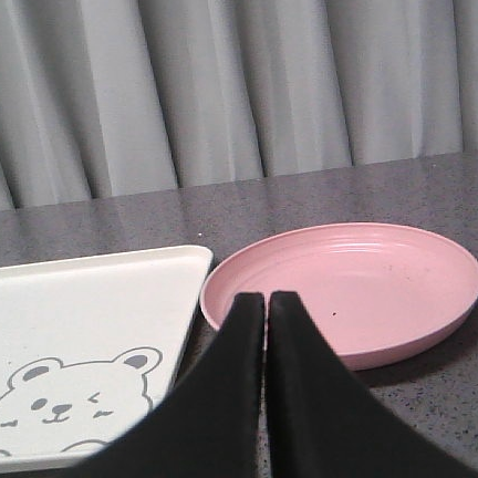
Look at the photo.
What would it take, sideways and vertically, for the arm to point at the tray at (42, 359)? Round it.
left: 6 inches; down: 7 inches
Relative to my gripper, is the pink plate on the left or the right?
right
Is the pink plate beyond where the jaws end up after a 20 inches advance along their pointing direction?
no
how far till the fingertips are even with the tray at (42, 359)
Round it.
9 inches
